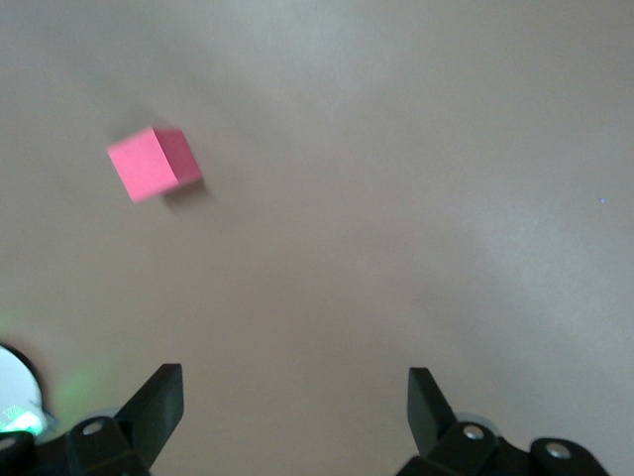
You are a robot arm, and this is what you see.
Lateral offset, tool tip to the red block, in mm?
167 millimeters to the left
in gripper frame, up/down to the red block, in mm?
123 millimeters up
